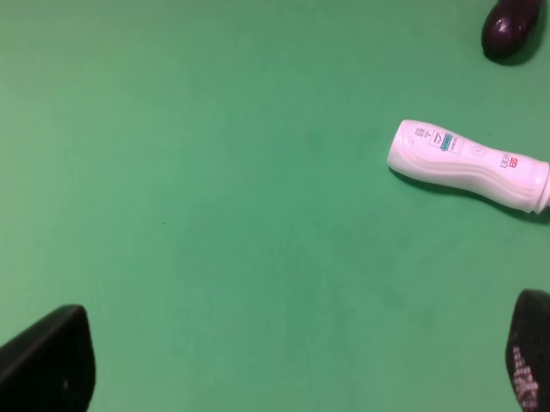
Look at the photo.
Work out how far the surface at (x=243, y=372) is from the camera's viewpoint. 12.1 inches
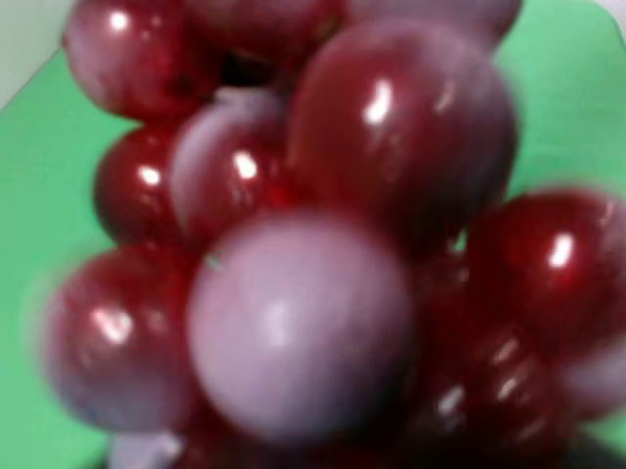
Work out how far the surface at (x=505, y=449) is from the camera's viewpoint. 3.0 inches
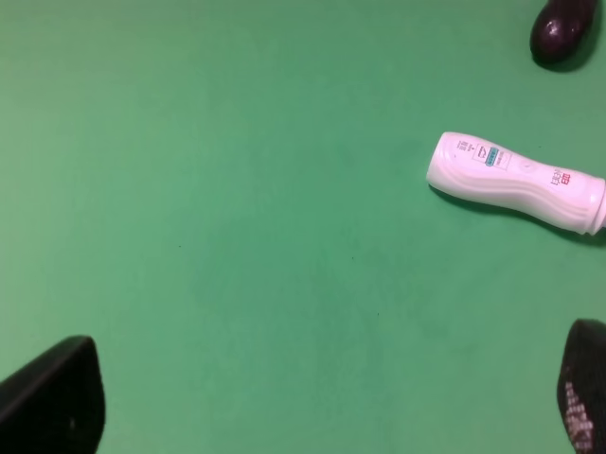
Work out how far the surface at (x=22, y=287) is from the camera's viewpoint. 13.6 inches
